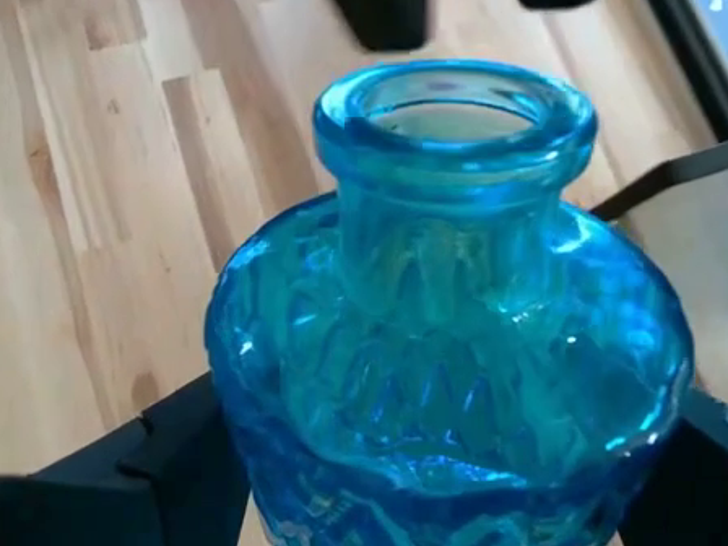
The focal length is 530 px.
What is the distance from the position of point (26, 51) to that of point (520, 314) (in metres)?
0.46

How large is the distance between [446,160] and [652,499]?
5.9 centimetres

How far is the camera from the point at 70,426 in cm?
33.8

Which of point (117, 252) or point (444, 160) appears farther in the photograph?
point (117, 252)

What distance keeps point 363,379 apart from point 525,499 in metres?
0.02

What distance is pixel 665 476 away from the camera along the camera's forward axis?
7.4cm

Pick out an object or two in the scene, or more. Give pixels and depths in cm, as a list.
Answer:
- blue vase (449, 377): 6.3 cm

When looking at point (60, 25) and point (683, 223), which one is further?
point (60, 25)

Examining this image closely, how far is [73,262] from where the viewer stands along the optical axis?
36.2cm

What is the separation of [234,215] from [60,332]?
0.458ft

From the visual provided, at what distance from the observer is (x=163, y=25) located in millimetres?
408

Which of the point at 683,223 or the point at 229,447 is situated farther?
the point at 683,223

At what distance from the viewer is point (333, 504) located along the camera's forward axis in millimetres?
62

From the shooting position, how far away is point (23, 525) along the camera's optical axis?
0.04 meters

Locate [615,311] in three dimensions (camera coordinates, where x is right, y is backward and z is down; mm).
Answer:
(32, -67, 5)

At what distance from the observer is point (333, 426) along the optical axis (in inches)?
2.42

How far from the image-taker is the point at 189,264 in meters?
0.37

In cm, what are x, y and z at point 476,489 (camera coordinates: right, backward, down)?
(1.2, -5.5, 2.3)
